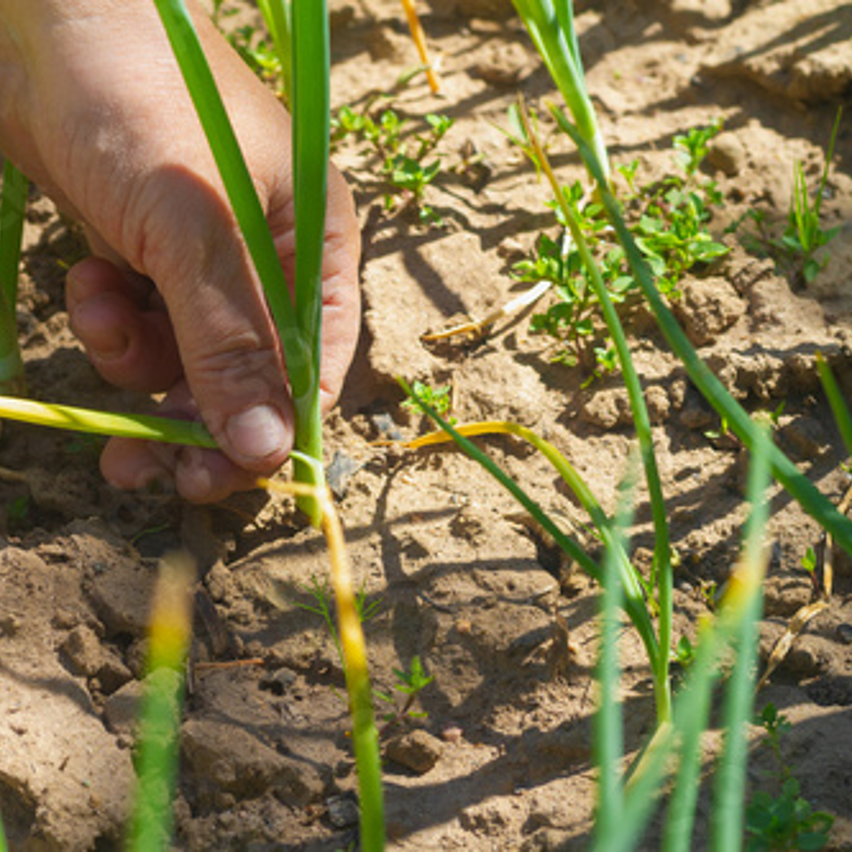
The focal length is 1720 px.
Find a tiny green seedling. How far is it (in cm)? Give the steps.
Location: (653, 234)
Edge pixels: (546, 333), (720, 121)
Apparent size = sqrt((720 - 546)^2 + (333 - 121)^2) = 274 px
Physical size: about 6.0 cm
Distance = focal length * physical size / apparent size = 1720 * 6.0 / 274 = 37.7 cm
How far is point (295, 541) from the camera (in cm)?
34.5
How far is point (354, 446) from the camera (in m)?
0.362
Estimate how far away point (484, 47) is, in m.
0.448
